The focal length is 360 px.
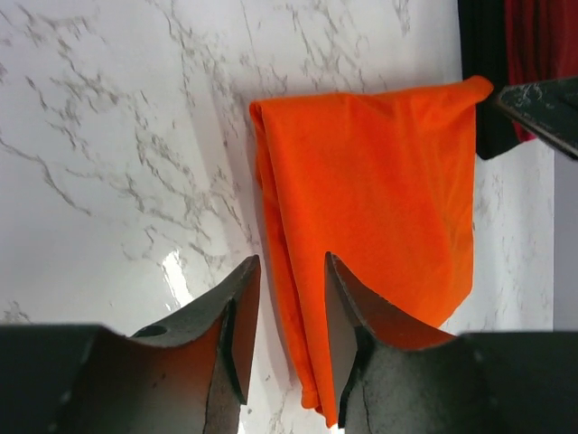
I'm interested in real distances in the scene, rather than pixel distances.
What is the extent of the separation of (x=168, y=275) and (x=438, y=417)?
0.537 ft

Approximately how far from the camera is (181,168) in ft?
0.592

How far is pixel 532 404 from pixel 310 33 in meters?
0.235

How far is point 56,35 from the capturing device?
0.142 meters

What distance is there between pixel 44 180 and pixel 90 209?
21mm

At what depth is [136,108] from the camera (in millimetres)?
164

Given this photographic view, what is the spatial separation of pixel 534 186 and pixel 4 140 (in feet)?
1.942

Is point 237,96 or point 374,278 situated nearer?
point 237,96

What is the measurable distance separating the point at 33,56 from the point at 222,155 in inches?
3.53

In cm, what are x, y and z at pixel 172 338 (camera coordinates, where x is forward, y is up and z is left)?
(6.5, -2.2, 2.2)

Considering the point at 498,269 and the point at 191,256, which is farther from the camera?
the point at 498,269

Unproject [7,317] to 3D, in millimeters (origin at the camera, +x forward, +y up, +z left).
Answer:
(142, -40, 116)

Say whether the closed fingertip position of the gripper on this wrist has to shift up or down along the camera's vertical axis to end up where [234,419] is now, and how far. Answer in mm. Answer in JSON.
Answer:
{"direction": "down", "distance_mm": 33}

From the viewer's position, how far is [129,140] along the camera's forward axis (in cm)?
16.3

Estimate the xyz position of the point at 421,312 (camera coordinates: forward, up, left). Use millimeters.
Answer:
(263, -70, -95)

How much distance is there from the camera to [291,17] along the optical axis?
0.697 feet

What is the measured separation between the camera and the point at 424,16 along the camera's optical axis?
0.296m

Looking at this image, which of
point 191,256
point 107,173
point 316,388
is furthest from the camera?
point 316,388

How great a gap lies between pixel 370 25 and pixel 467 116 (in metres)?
0.107

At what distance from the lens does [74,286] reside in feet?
0.511

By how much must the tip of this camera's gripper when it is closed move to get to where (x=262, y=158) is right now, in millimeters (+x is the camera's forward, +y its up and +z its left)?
(39, 50, 15)

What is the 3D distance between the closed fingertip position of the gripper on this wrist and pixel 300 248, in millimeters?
45

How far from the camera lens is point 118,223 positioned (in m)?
0.165

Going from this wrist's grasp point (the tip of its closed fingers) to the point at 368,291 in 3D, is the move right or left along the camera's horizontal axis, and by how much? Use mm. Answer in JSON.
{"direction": "right", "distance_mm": 23}

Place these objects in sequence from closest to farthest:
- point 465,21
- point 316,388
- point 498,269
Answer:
point 316,388, point 465,21, point 498,269

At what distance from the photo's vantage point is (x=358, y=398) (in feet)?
0.235

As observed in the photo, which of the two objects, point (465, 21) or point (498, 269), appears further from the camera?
point (498, 269)
